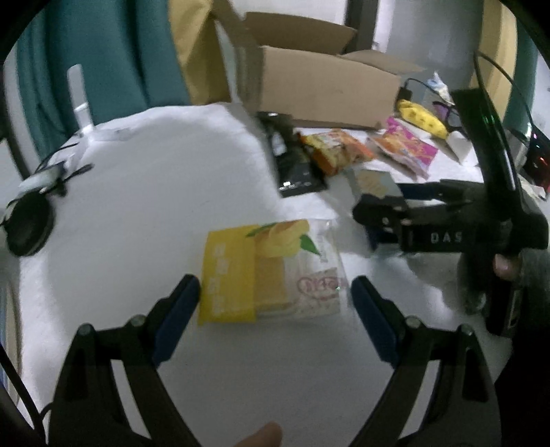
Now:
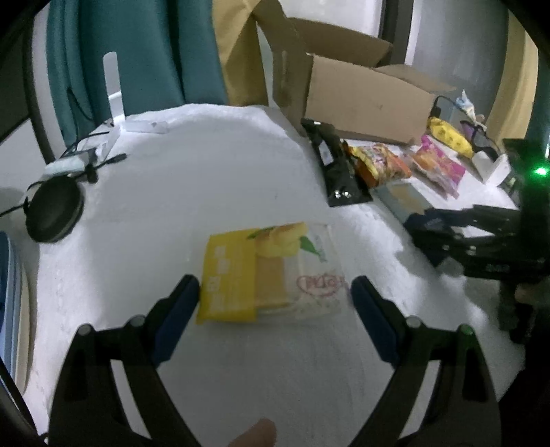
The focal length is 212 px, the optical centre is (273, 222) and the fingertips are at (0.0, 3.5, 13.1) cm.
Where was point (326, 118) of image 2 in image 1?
[283, 109]
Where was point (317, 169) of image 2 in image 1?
[271, 161]
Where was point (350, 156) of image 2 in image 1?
[304, 145]
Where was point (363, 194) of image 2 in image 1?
[318, 182]
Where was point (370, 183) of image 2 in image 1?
[326, 170]
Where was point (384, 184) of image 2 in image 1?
[344, 170]
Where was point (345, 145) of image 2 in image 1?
[299, 134]
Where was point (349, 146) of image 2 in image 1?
[303, 135]
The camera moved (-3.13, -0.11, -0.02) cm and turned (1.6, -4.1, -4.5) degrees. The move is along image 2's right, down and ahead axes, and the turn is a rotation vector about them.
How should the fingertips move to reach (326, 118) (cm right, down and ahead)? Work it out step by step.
Match in image 1: (283, 109)
Lens distortion: too large to triangulate
Estimated depth ~ 28.1 cm
Right of the camera ~ 7.8 cm
Down from the camera ~ -15.4 cm
Offset = (right, down, depth) - fingertips = (7.8, -15.4, 28.1) - (0.0, 3.5, 13.1) = (7.8, -18.9, 15.0) cm
Between the fingers? no
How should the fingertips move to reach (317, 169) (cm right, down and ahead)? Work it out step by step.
Match in image 1: (271, 161)
Lens distortion: small
Without the rotation = (271, 161) rotated by (-1.6, 4.1, 4.5) degrees = (291, 168)
Parallax in x = 291 - 317 = -26 px
Pixels from centre = 291 - 273 = 18 px
Depth = (focal length * move right - pixels from centre * move ahead) / parallax = (212 * (-3.13) - 18 * (-0.02)) / (-26) = (-663.56 - (-0.36)) / (-26) = -663.2 / (-26) = 25.5 cm
Right of the camera ~ 5.4 cm
Down from the camera ~ -6.6 cm
Offset = (right, down, depth) - fingertips = (5.4, -6.6, 25.5) - (0.0, 3.5, 13.1) = (5.4, -10.1, 12.4) cm
Between the fingers? no
